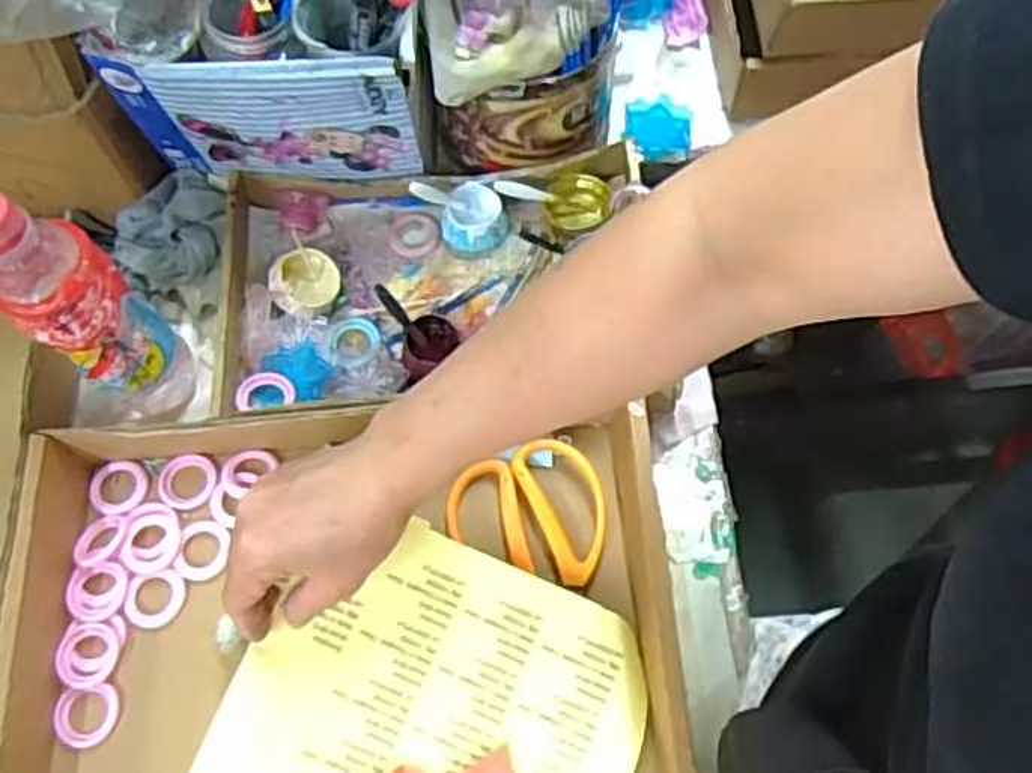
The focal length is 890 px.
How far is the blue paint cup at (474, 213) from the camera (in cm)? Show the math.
Endpoints: (474, 181), (474, 255)
Real size ≈ 5.4 cm
Size in pixels = 255 − 181 = 74 px
Distance = focal length × real size ÷ size in pixels = 890 × 5.4 ÷ 74 = 64.9 cm
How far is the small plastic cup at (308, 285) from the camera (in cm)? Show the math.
Endpoints: (267, 281), (341, 281)
Real size ≈ 5.1 cm
Size in pixels = 341 − 267 = 74 px
Distance = focal length × real size ÷ size in pixels = 890 × 5.1 ÷ 74 = 61.3 cm
